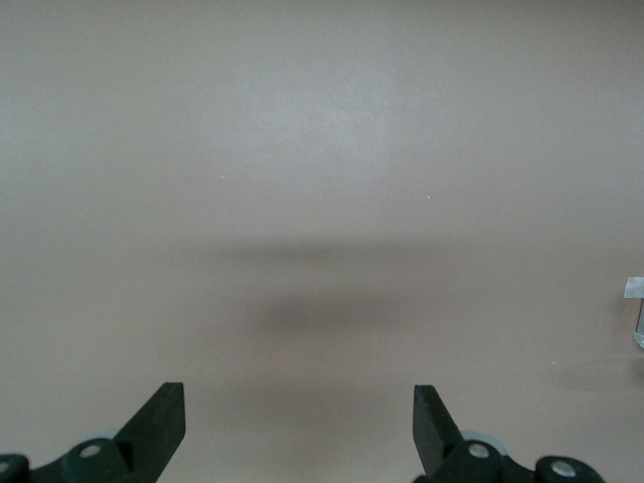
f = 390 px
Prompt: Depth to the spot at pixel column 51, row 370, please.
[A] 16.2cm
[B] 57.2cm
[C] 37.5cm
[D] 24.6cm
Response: B

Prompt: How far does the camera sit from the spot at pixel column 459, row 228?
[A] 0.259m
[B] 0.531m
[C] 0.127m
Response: B

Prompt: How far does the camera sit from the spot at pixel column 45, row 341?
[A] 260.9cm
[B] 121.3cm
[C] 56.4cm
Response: C

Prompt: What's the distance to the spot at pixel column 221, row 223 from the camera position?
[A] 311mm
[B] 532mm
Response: B

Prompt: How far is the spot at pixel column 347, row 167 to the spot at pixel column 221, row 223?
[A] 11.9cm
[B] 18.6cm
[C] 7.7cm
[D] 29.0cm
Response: B

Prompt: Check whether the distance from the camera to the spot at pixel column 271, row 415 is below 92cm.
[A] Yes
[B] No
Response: A

